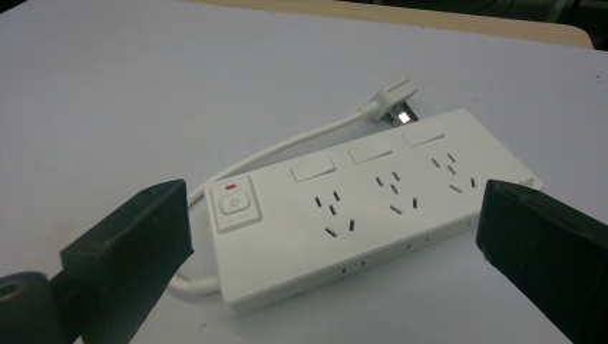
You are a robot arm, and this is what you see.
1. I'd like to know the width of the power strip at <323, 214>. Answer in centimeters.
The power strip at <323, 214> is roughly 8.5 cm across.
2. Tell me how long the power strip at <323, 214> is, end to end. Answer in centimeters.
Measured along its longest side, the power strip at <323, 214> is about 20.8 cm.
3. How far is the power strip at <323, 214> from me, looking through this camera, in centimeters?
From the lens, the power strip at <323, 214> is about 19.5 cm away.
